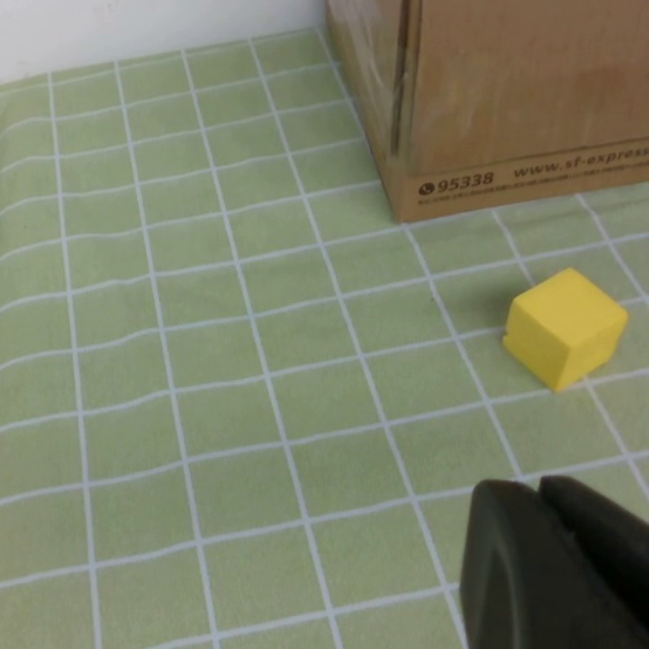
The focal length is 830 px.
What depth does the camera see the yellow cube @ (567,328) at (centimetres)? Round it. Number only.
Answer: 37
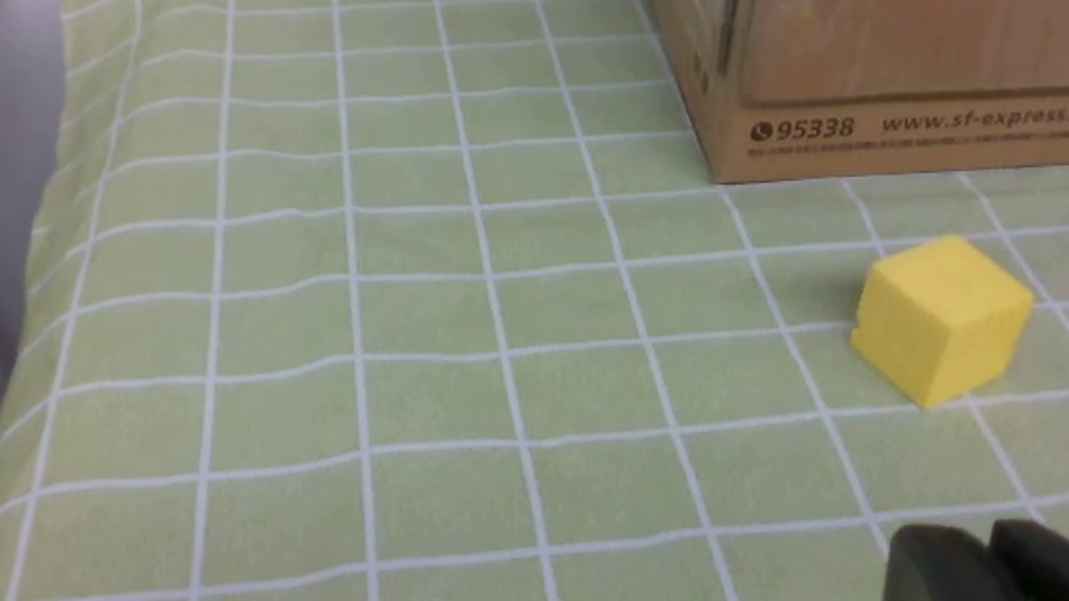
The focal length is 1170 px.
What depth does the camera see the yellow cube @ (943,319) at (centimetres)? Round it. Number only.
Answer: 36
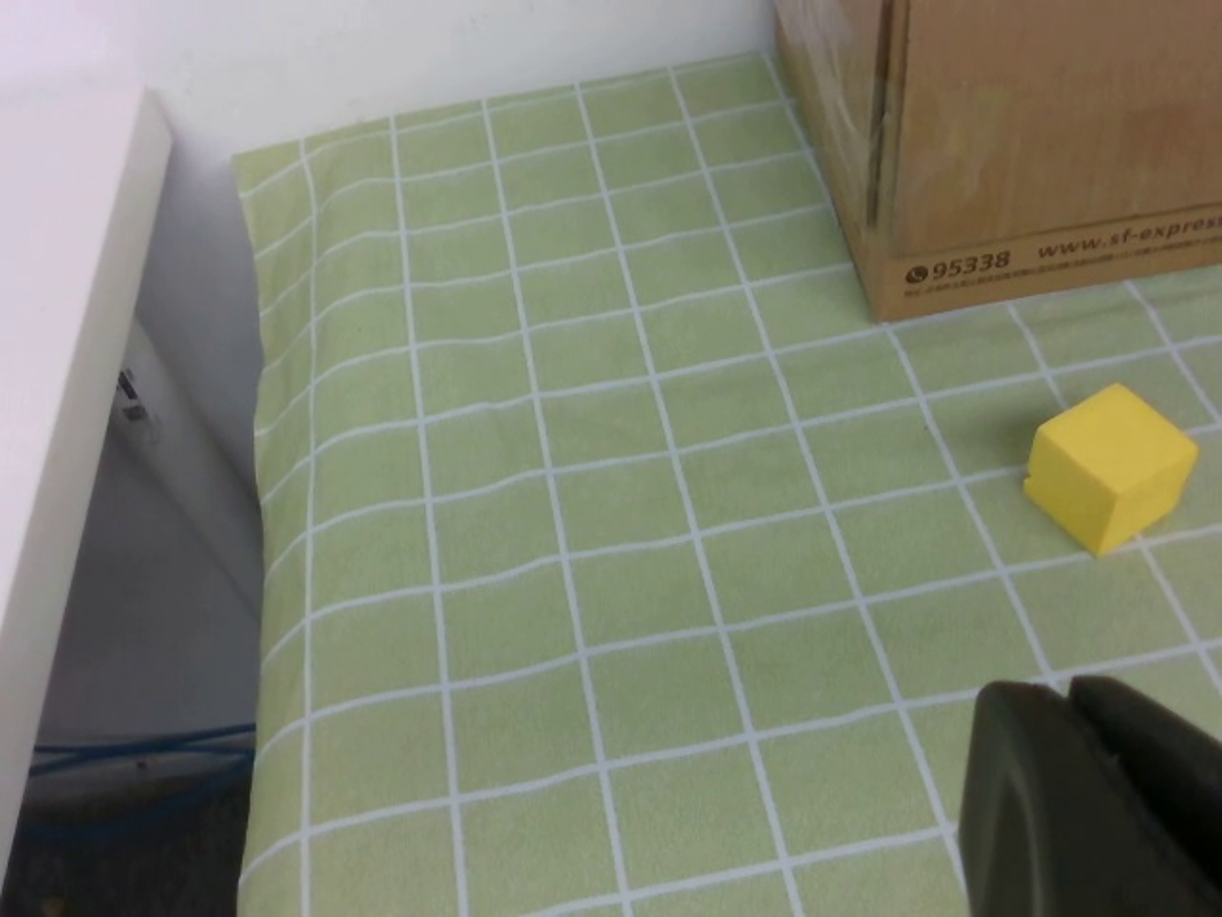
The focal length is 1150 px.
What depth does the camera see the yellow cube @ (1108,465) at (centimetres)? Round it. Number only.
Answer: 38
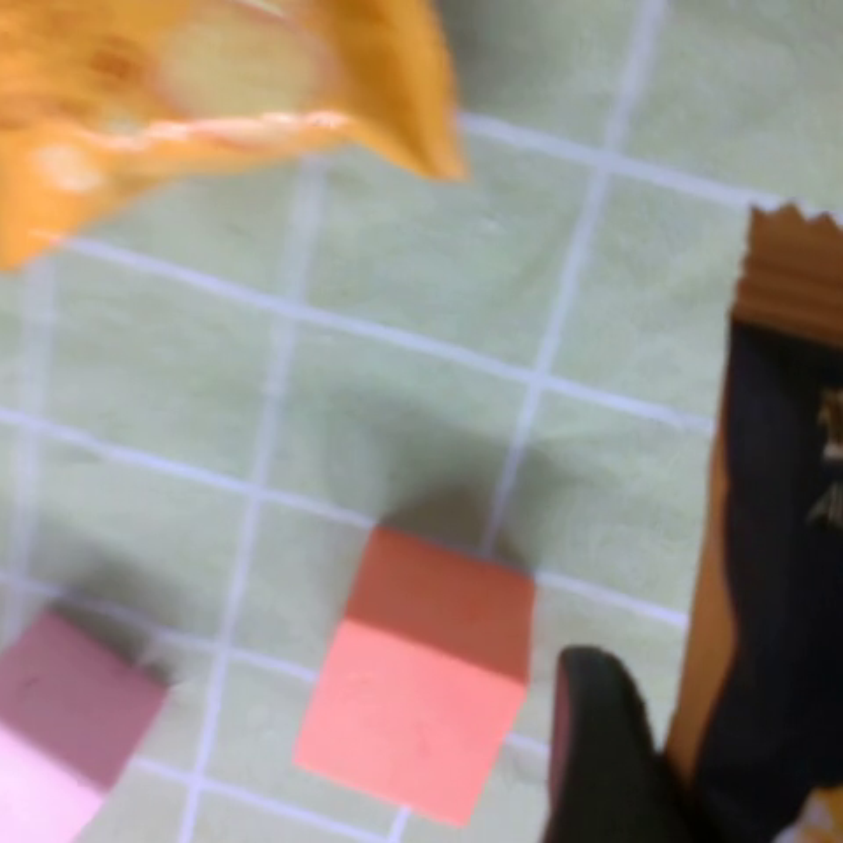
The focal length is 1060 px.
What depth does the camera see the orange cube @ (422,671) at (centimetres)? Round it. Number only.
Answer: 18
